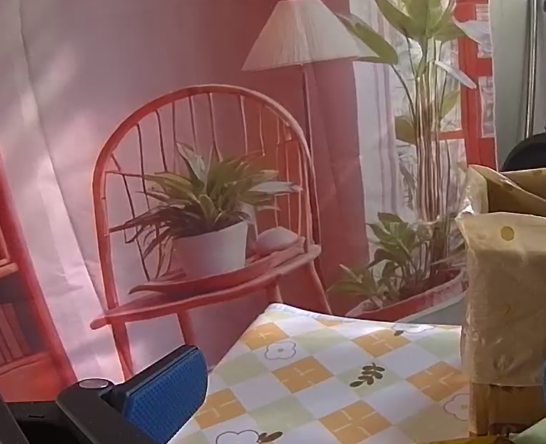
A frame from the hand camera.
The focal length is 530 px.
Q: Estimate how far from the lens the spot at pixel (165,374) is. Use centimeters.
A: approximately 12 centimeters
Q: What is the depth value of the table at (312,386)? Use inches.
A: approximately 23 inches
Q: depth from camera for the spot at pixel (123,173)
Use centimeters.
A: approximately 84 centimeters
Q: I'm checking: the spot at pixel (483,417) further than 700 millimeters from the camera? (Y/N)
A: N
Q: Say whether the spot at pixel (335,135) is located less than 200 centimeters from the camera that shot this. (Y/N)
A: Y
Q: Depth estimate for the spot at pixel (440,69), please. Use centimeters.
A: approximately 106 centimeters
